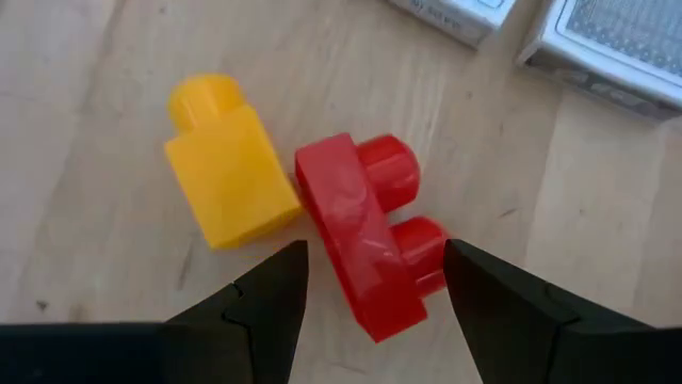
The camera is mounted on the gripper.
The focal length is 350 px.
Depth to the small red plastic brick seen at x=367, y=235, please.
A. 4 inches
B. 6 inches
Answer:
A
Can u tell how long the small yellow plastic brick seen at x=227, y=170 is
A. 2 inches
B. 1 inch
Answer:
A
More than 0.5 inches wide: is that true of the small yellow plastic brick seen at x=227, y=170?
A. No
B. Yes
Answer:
B
